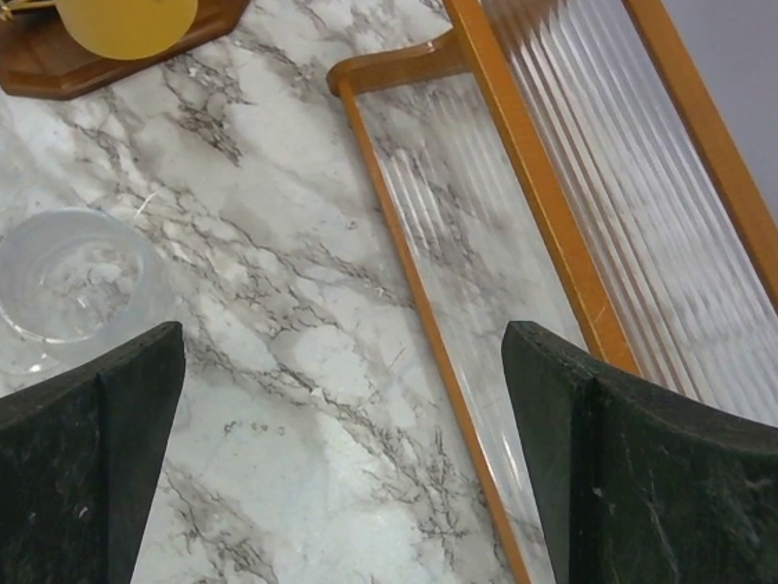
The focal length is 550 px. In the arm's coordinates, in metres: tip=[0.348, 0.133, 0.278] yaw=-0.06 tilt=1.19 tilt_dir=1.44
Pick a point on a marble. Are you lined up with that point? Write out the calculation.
Marble: pixel (319, 475)
Spot straight below the gripper: (288, 396)
Gap right in the image ~ 0.023 m
Gap up in the image ~ -0.054 m
Image right, in the arm's axes = (cos(yaw), sin(yaw)) = (cos(-0.06), sin(-0.06)) = (0.998, -0.060)
Image up, in the arm's axes = (-sin(yaw), cos(yaw)) = (0.060, 0.998)
Move = gap right * image right + gap up * image up = 0.023 * (0.998, -0.060) + (-0.054) * (0.060, 0.998) = (0.020, -0.055) m
New position = tip + move = (0.348, 0.133) + (0.020, -0.055) = (0.368, 0.078) m
Distance to move = sqrt(0.020**2 + (-0.055)**2) = 0.059 m
Lined up (within 0.02 m)? 0.059 >= 0.02, so no
